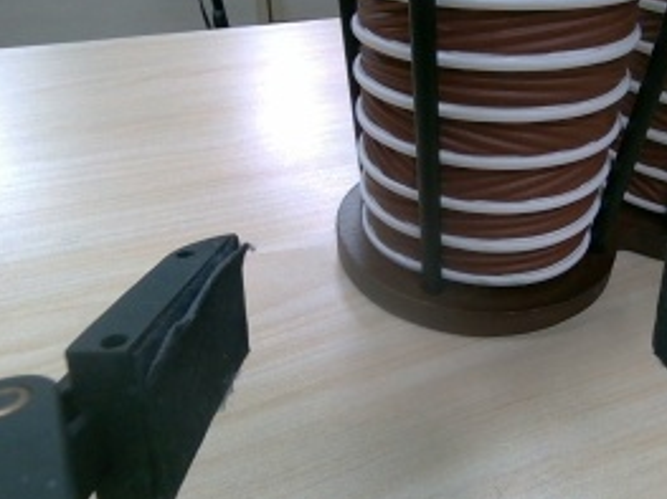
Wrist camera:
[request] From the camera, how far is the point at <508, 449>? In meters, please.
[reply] It's 0.144 m away.
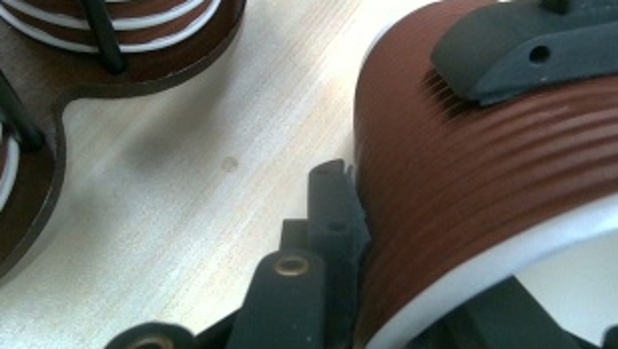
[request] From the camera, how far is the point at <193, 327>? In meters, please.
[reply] It's 0.146 m away.
